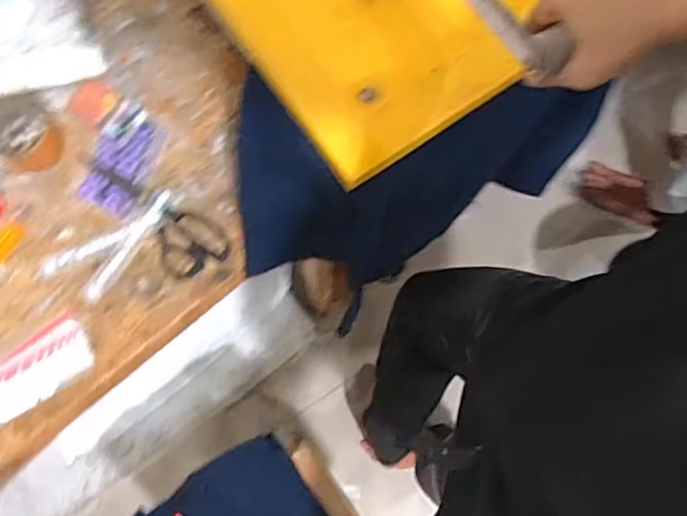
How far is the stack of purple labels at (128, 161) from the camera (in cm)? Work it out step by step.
Endpoints: (139, 105), (101, 208)
Actual size ≈ 13.5 cm
Apparent size = √((139 - 101)² + (208 - 105)²) = 110 px
Focal length ≈ 620 px
Distance from the camera = focal length · actual size / apparent size = 620 · 13.5 / 110 = 76.1 cm
